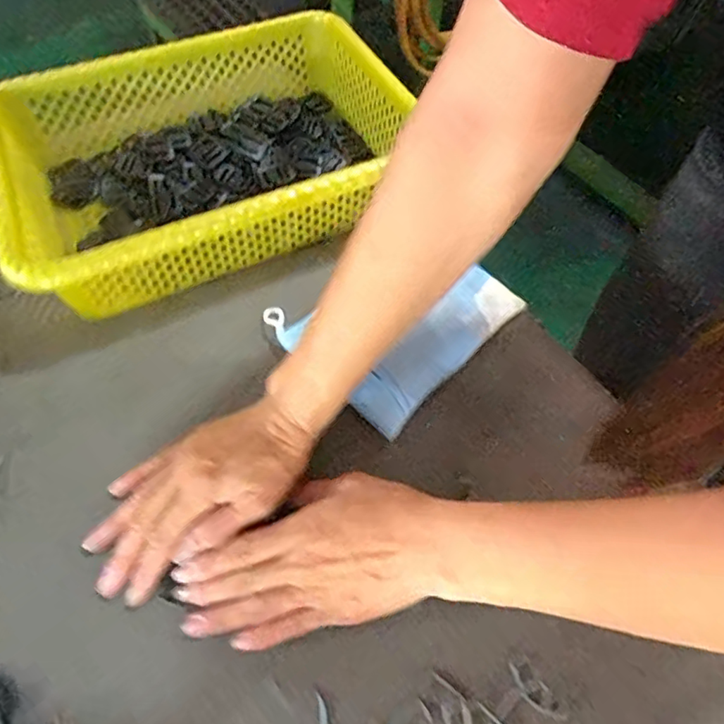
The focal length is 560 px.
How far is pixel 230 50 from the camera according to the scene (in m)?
0.545

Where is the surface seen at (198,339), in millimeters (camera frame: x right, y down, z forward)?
(-138, -20, 471)

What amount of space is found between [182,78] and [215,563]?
46.2 cm

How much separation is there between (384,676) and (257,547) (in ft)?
0.342

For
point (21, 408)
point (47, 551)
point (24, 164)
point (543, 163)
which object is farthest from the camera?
point (24, 164)

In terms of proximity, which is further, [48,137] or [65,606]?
[48,137]

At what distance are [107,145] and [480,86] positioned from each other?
1.439 ft

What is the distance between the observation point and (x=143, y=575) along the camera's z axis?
0.346 m

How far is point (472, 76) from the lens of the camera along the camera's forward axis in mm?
263

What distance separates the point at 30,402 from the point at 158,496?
148 mm

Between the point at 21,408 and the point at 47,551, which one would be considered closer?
the point at 47,551

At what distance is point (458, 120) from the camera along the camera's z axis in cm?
27.3

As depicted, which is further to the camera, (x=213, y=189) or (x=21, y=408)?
(x=213, y=189)

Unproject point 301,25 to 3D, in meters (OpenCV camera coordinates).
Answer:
(-0.064, -0.354, 0.556)

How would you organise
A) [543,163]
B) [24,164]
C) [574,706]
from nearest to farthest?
[543,163], [574,706], [24,164]

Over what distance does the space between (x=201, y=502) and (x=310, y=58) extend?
47.8 centimetres

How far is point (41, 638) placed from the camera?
1.124 ft

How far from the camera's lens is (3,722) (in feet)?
1.042

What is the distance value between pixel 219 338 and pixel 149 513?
0.544 ft

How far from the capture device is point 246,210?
1.347 feet

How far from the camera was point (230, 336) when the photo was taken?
47.7 centimetres

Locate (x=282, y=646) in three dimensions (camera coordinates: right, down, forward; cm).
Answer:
(-4.7, 16.6, 34.6)

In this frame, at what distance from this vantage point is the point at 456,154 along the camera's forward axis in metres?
0.280
